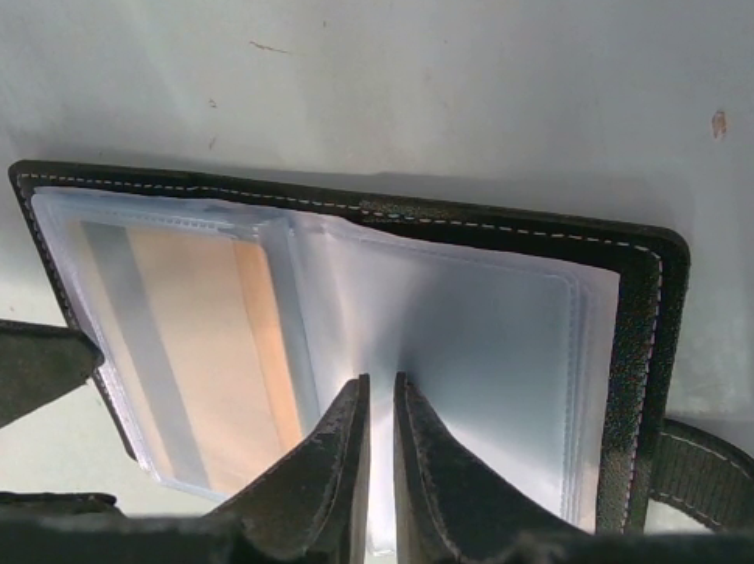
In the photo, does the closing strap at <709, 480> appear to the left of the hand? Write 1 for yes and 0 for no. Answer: 0
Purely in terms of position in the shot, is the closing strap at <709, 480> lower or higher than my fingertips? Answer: lower
